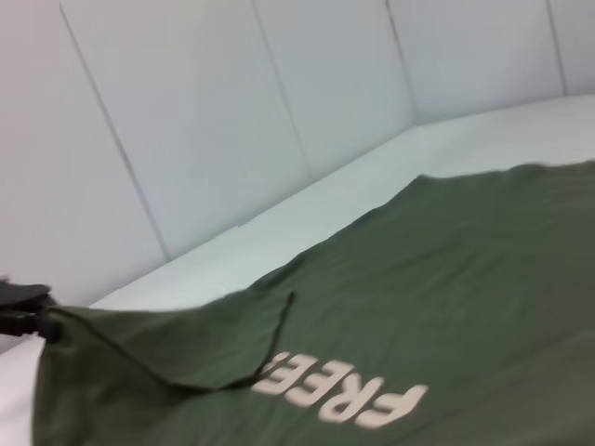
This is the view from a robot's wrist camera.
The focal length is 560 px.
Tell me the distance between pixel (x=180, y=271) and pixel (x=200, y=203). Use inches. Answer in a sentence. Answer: The distance separating pixel (x=180, y=271) and pixel (x=200, y=203) is roughly 7.5 inches.
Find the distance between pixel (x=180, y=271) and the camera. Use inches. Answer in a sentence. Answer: Along the camera's viewing axis, pixel (x=180, y=271) is 37.3 inches out.
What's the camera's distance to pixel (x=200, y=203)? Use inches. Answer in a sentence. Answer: Judging by eye, pixel (x=200, y=203) is 43.2 inches from the camera.
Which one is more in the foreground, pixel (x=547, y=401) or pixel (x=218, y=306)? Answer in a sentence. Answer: In this photo, of pixel (x=547, y=401) and pixel (x=218, y=306), the one closer to the camera is pixel (x=547, y=401).
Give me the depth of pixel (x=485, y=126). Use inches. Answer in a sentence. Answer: Measured from the camera, pixel (x=485, y=126) is 46.4 inches away.
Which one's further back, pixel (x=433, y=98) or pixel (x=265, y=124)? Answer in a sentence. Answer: Seen from the camera, of pixel (x=433, y=98) and pixel (x=265, y=124) the further one is pixel (x=433, y=98).
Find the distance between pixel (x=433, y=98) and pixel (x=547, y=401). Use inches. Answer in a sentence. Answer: Pixel (x=433, y=98) and pixel (x=547, y=401) sit about 45.5 inches from each other.
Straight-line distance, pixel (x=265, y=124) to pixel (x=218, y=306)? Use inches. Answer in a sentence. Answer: As the crow flies, pixel (x=265, y=124) to pixel (x=218, y=306) is 22.8 inches.
